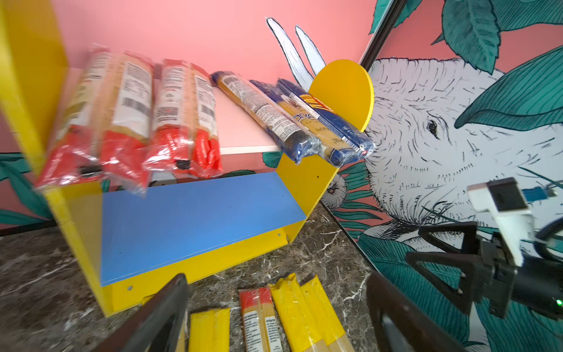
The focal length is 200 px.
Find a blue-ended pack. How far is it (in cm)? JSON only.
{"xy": [343, 128], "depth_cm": 38.7}
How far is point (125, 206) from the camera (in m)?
0.443
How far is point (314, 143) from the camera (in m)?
0.320
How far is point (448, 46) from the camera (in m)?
0.561
